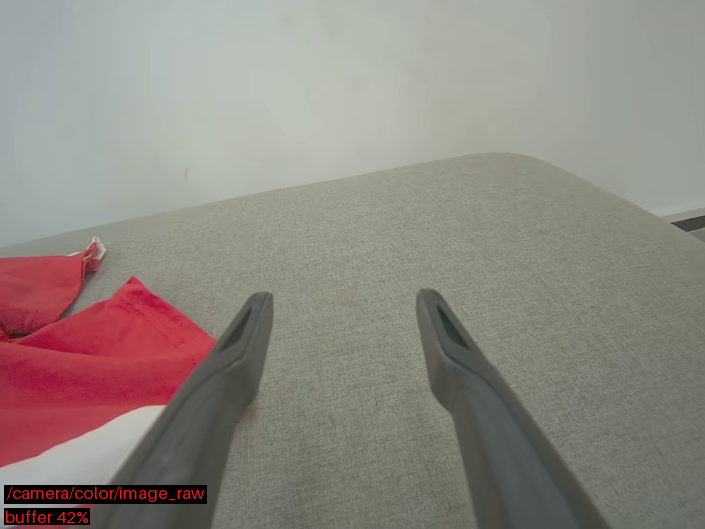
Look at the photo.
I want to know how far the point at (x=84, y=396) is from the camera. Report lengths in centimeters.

~19.0 cm

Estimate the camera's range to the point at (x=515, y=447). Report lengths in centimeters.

~6.2 cm

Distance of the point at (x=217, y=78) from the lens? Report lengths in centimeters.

~53.8 cm

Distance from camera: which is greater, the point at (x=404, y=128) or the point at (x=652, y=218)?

the point at (x=404, y=128)

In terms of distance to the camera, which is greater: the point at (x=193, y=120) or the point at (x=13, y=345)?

the point at (x=193, y=120)

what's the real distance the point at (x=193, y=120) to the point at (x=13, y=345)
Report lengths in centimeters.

~44.8 cm

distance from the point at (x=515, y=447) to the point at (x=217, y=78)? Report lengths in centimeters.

~60.6 cm

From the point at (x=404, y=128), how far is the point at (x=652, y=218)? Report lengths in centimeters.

~39.9 cm

